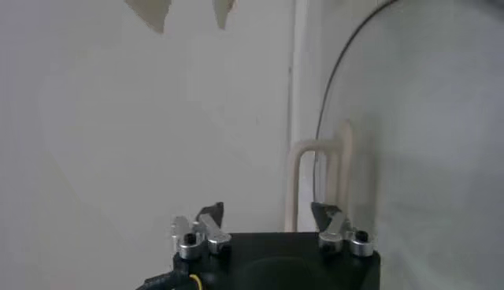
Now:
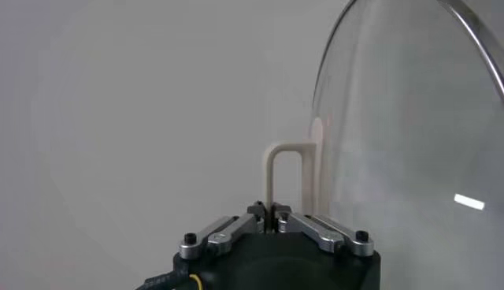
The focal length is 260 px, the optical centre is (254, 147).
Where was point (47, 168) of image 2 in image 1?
out of view
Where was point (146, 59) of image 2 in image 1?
[97, 90]
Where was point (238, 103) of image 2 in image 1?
[192, 126]
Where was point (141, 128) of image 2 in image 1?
[97, 158]
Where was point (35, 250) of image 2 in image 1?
out of view
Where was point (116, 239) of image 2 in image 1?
[78, 273]
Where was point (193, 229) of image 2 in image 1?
[158, 255]
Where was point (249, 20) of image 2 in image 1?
[195, 47]
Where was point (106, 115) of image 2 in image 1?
[60, 147]
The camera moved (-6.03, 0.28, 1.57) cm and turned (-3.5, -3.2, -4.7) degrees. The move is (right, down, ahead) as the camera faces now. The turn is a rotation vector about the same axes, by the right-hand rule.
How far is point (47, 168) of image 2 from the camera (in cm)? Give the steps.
Match in image 1: out of view, so can't triangulate
Depth ~ 54.6 cm
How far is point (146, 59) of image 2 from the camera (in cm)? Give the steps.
Match in image 1: (97, 90)
Lens distortion: small
With the camera's turn undone = (97, 90) rotated by (3.5, 3.2, 4.7) degrees = (119, 63)
Parallax in x = 119 - 146 = -27 px
Pixels from centre = 119 - 254 = -135 px
Depth = (focal length * move right - pixels from centre * move ahead) / parallax = (260 * (-6.03) - (-135) * 1.57) / (-27) = (-1567.8 - (-211.95)) / (-27) = -1355.85 / (-27) = 50.2 cm
